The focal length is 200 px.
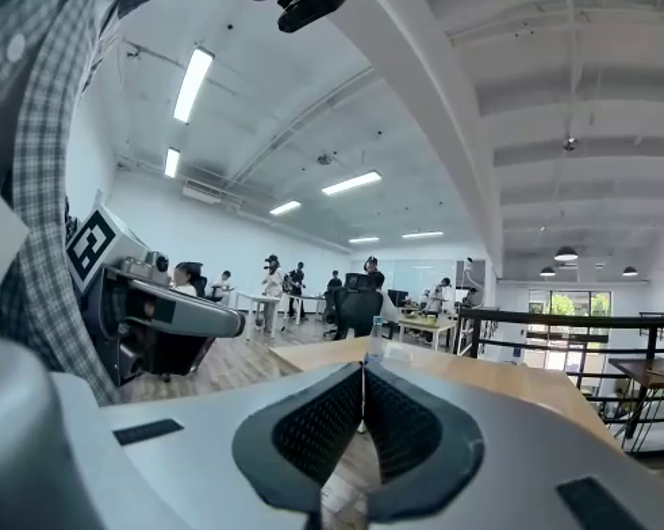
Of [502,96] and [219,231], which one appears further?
[219,231]

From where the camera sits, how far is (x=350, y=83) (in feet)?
6.120

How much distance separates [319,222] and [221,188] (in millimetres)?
3264

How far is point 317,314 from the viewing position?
6.369 m

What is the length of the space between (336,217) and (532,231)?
6.315m

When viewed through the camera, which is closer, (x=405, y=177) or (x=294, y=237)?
(x=405, y=177)

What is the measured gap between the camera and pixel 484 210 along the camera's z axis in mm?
1942

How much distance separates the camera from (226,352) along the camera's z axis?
8.543 feet

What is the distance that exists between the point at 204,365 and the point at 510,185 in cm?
599.0

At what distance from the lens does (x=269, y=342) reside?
3351mm

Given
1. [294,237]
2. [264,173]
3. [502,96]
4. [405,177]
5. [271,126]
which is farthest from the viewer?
[294,237]

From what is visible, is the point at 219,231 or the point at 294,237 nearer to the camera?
the point at 219,231

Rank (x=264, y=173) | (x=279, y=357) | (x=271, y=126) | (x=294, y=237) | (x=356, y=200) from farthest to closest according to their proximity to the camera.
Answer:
(x=294, y=237) → (x=356, y=200) → (x=264, y=173) → (x=271, y=126) → (x=279, y=357)

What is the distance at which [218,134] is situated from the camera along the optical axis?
3165 millimetres

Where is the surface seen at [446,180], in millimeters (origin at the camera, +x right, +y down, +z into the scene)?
(2442, -1856, 3806)

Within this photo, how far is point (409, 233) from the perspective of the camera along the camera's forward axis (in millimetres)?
5575

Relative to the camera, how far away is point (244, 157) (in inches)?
151.24

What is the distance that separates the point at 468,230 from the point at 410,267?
2.123 m

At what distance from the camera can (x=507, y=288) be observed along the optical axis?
16.442 ft

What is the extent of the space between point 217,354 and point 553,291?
8.323 metres

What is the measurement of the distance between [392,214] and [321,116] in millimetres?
4187

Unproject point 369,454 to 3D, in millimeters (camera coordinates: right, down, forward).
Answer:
(225, 1391, 1164)

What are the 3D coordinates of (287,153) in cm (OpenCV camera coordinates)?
(-94.6, -223.6, 386.5)
